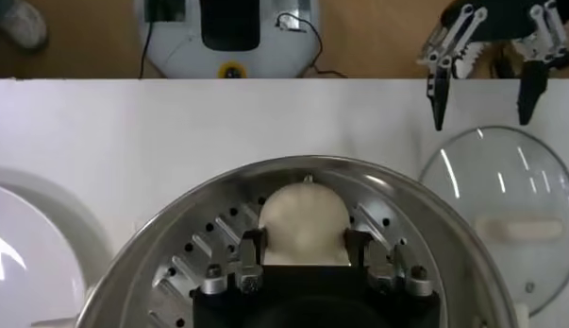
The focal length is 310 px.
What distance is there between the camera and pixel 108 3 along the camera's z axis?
45.10 inches

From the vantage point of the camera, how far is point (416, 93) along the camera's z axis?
451 mm

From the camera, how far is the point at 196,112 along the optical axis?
0.40m

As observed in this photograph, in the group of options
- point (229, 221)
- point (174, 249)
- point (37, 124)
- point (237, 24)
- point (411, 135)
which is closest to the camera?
point (174, 249)

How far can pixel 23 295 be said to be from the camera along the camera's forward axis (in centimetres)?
35.9

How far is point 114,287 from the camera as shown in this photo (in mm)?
196

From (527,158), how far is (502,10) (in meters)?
0.30

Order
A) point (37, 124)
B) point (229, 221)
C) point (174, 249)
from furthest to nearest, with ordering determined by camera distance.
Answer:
1. point (37, 124)
2. point (229, 221)
3. point (174, 249)

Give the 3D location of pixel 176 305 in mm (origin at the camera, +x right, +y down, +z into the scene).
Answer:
(-86, 113, 247)

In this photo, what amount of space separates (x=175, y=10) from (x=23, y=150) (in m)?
0.70

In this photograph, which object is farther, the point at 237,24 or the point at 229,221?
the point at 237,24

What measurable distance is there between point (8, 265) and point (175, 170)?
210 millimetres

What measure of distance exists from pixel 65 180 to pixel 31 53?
1062 mm

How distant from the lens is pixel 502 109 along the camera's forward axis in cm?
46.7

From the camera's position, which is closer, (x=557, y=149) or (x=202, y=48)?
(x=557, y=149)

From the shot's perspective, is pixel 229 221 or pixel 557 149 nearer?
pixel 229 221

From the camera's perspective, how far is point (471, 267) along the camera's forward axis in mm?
231

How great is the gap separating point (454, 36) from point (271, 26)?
761 mm

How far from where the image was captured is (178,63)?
35.63 inches

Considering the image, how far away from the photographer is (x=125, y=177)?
0.39 m

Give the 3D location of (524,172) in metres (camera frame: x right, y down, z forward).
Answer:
(0.365, 0.013, 0.459)

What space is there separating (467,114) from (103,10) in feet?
4.15

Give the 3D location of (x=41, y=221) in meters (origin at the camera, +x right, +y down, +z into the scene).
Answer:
(-0.272, 0.064, 0.350)
